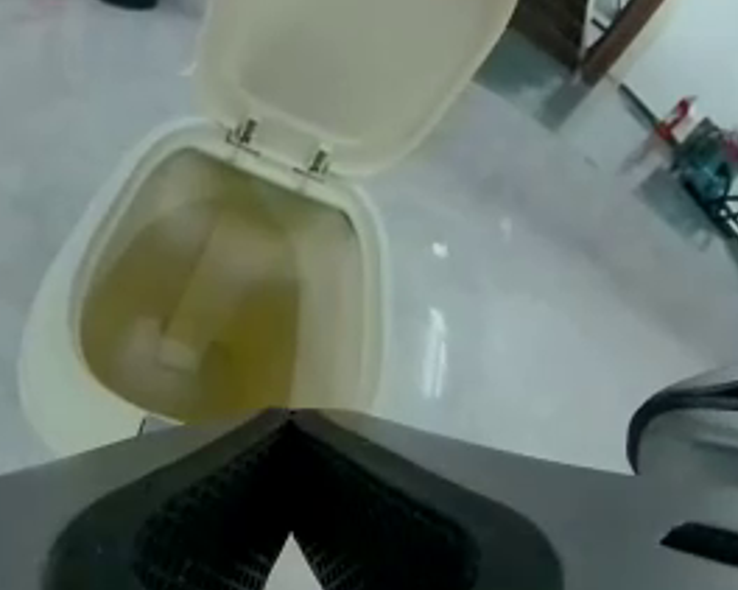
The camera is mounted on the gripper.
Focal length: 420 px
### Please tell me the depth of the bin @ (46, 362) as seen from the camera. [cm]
16.3

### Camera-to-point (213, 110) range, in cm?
28.8

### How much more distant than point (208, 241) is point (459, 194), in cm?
86.0

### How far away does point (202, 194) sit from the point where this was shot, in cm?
35.8

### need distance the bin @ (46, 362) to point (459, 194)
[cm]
123.7

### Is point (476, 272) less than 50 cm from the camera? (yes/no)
no

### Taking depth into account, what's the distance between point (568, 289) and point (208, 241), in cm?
118.9

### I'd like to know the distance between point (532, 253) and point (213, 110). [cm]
119.2

